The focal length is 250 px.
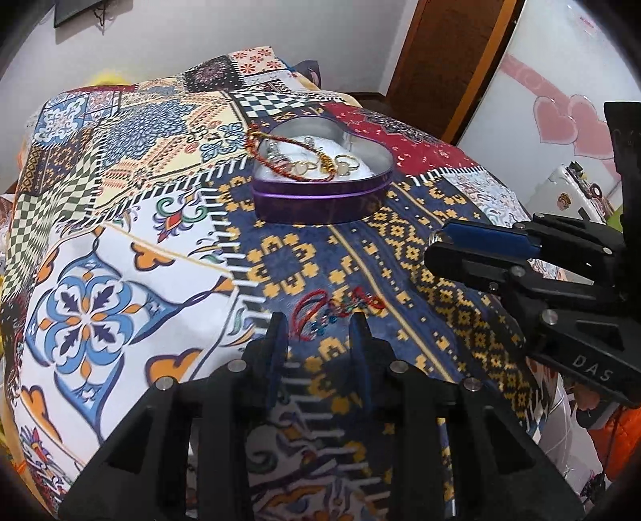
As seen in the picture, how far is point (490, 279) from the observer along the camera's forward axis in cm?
8.8

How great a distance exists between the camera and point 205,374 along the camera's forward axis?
0.089 meters

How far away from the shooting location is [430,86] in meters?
1.382

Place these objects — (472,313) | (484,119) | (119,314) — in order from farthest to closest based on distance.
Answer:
(484,119) > (472,313) > (119,314)

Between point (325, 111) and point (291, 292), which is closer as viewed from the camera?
point (291, 292)

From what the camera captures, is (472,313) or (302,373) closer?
(302,373)

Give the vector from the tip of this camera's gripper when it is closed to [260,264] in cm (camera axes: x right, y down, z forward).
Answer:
(-3.6, -3.1, 1.1)

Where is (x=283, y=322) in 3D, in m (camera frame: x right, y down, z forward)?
(-0.017, 0.029, 0.111)

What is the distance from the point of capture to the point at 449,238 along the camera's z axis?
0.124 meters

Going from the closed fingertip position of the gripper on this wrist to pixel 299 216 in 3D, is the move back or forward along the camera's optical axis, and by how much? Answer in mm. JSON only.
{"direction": "forward", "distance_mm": 24}

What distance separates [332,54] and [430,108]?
83.1 cm

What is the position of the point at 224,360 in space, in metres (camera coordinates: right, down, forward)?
(-0.046, 0.048, 0.103)

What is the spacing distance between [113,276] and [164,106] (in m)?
0.240

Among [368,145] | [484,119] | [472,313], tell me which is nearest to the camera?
[472,313]

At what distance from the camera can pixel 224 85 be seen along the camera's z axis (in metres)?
0.463

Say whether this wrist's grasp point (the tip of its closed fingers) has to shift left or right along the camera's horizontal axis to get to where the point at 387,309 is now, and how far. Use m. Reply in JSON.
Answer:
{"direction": "right", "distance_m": 0.037}

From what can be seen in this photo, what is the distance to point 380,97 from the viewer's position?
1.827 m

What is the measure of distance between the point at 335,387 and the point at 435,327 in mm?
66

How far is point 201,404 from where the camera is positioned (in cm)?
6.4

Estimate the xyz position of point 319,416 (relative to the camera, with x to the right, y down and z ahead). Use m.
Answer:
(-0.001, 0.072, 0.096)

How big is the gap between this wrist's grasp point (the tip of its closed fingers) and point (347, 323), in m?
0.015

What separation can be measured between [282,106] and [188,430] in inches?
12.35

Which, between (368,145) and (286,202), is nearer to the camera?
(286,202)

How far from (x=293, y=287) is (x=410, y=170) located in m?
0.153

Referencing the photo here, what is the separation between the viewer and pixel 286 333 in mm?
110

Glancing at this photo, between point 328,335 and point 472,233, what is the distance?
9.6cm

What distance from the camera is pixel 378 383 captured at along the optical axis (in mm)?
74
